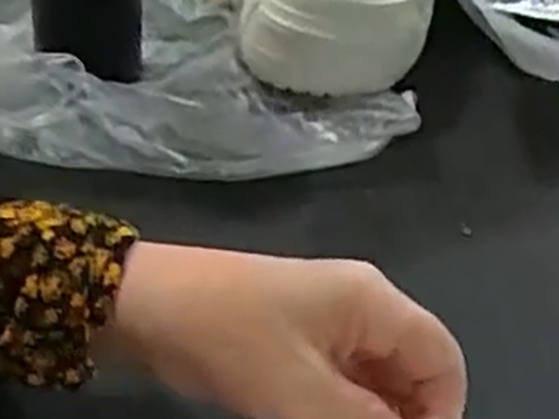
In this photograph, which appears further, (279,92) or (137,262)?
(279,92)

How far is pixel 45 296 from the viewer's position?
318mm

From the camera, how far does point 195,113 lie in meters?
0.53

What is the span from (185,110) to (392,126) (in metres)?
0.12

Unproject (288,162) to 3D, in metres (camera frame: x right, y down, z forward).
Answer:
(0.005, -0.026, 0.540)

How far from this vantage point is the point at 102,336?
322mm

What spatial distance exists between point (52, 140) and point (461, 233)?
22.9 cm

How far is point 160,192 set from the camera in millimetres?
526

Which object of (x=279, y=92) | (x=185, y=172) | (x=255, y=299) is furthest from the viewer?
(x=279, y=92)

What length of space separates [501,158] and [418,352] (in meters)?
0.25

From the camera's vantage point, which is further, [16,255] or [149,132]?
[149,132]

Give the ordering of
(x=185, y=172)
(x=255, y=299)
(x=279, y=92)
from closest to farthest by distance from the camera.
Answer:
(x=255, y=299) < (x=185, y=172) < (x=279, y=92)

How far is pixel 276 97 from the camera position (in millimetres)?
586

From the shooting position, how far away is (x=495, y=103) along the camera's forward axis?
577 mm

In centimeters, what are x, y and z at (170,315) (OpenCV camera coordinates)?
(-3.6, 3.5, 31.6)

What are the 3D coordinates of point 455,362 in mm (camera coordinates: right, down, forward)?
(60, 52, 335)

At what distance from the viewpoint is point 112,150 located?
0.52 meters

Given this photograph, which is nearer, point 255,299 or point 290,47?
point 255,299

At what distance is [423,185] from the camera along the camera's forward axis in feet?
1.77

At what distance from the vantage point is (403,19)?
0.55 meters

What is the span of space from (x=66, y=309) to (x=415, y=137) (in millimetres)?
275

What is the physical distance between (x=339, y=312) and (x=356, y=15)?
258 millimetres

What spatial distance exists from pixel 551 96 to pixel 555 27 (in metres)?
0.07
